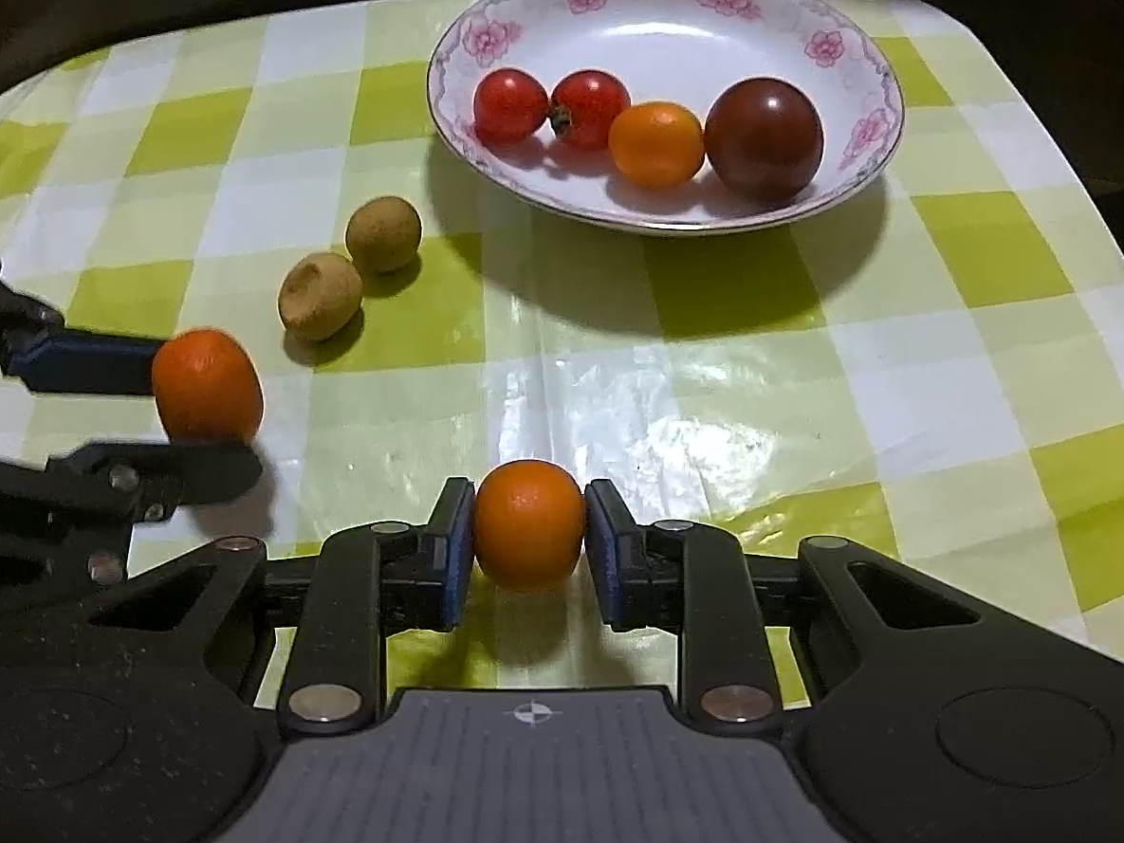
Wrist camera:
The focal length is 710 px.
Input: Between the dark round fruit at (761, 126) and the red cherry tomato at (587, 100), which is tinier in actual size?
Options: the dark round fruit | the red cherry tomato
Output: the red cherry tomato
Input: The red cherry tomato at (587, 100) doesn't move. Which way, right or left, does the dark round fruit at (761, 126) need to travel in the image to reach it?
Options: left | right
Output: left
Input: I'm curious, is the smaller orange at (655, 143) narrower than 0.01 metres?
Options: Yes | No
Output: No
